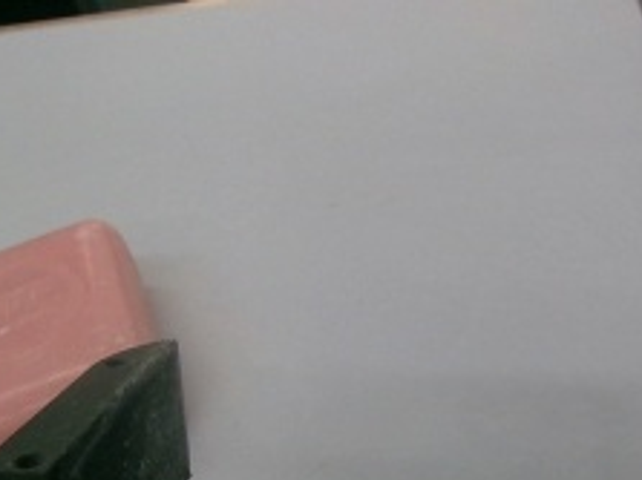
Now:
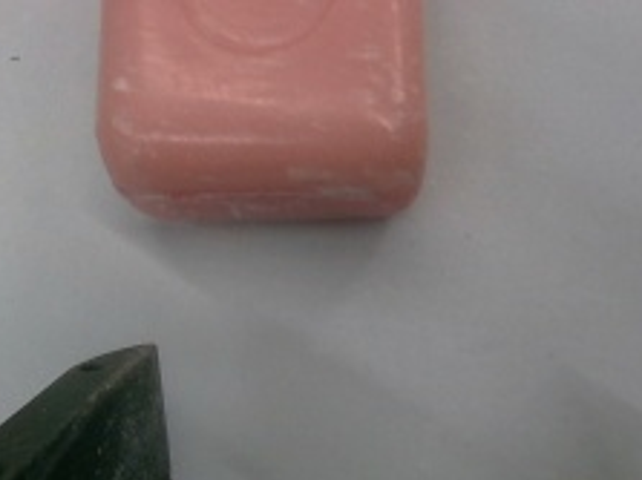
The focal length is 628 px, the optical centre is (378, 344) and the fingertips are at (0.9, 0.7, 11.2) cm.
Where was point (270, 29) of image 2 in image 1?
[33, 346]
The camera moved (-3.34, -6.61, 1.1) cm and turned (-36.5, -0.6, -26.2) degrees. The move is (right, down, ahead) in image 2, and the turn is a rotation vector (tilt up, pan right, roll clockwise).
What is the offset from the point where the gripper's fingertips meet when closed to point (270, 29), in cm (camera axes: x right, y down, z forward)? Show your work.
In image 1: (33, 346)
Lens distortion: small
Without the rotation = (33, 346) rotated by (36.5, 0.6, 26.2) degrees = (82, -334)
Shift in y = -334 − 29 = -363 px
Pixels from centre = -334 − 344 = -678 px
Depth = (focal length × move down − pixels from centre × move ahead) ÷ shift = (628 × (-6.61) − (-678) × 1.1) ÷ (-363) = (-4151.08 − (-745.8)) ÷ (-363) = -3405.28 ÷ (-363) = 9.4 cm
Right of the camera = (x − centre x) × depth ÷ focal length = (270 − 378) × 9.4 ÷ 628 = -1.6 cm
Down from the camera = (y − centre y) × depth ÷ focal length = (29 − 344) × 9.4 ÷ 628 = -4.7 cm
Offset = (right, down, depth) − fingertips = (-1.6, -4.7, 9.4) − (0.9, 0.7, 11.2) = (-2.5, -5.4, -1.8) cm
Is that point where the fingertips would close? no
